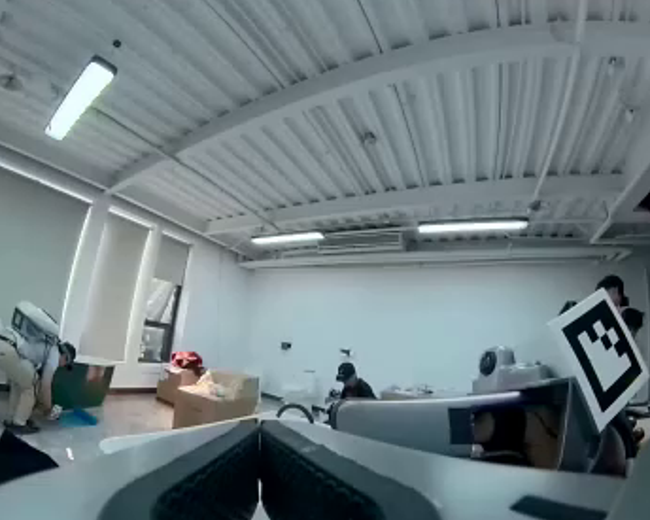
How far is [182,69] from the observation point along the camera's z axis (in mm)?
1718

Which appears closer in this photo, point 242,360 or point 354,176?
point 354,176

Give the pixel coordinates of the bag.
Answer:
(6, 462)

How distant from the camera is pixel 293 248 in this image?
5.186 metres

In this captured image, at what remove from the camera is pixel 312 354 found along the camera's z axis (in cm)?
484.5

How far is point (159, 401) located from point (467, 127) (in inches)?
185.77

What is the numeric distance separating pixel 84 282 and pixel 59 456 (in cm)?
239.6

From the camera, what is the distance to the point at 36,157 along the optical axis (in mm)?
2142

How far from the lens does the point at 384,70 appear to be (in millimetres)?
1624

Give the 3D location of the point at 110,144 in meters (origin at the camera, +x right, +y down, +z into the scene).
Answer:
(-2.272, -1.345, 2.474)

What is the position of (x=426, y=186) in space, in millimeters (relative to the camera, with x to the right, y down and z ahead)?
(1143, -824, 3215)

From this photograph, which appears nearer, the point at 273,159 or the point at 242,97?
the point at 242,97

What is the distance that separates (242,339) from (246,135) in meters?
4.142

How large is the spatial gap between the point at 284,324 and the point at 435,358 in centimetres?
267.0

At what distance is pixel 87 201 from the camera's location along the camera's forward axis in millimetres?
2992

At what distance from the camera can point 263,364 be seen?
5129 mm

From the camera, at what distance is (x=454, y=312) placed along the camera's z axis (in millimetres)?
4245

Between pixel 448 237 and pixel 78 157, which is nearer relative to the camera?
pixel 78 157
